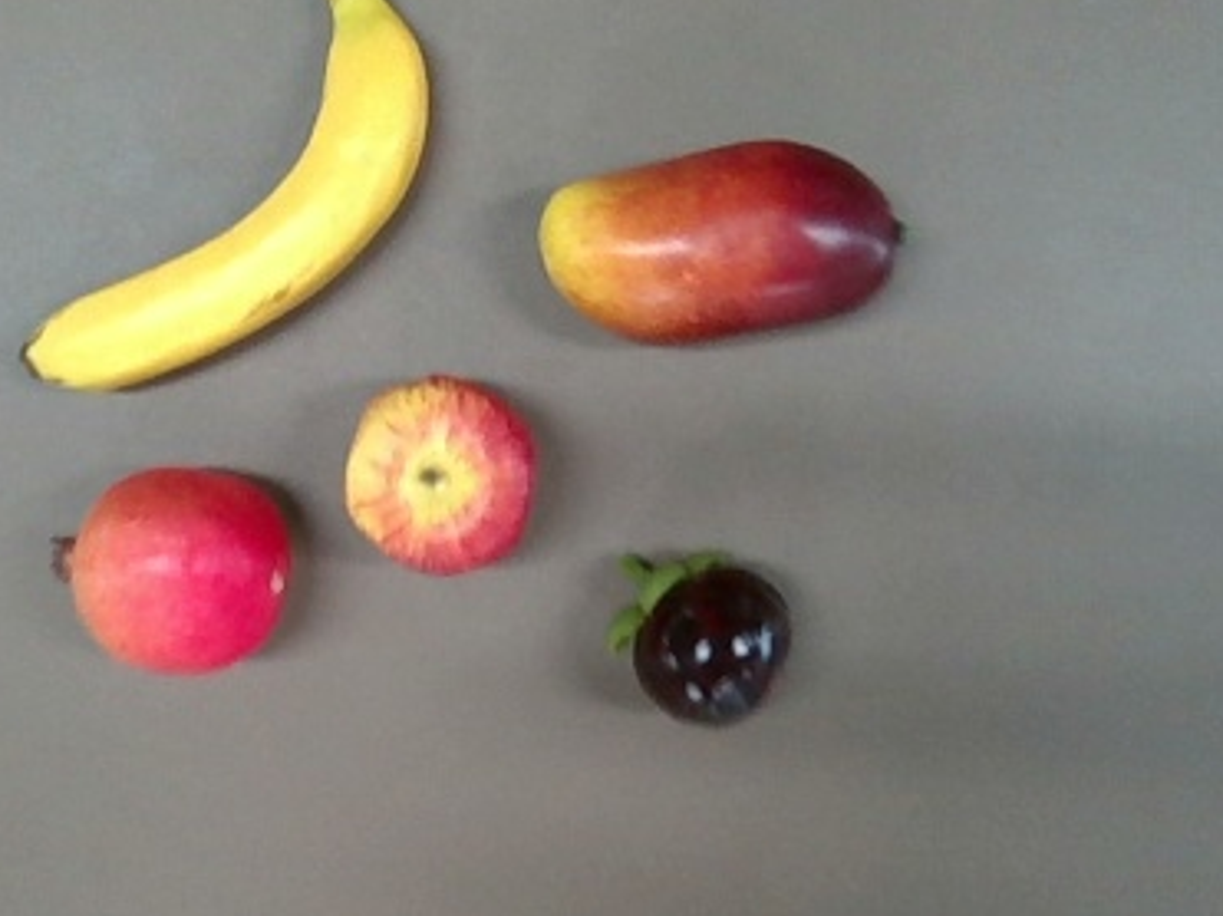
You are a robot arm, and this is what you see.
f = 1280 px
Query: Could you tell me whether the small dark fruit would fit into a gap 10 centimeters wide? Write 1 for yes and 0 for no.
Result: 1
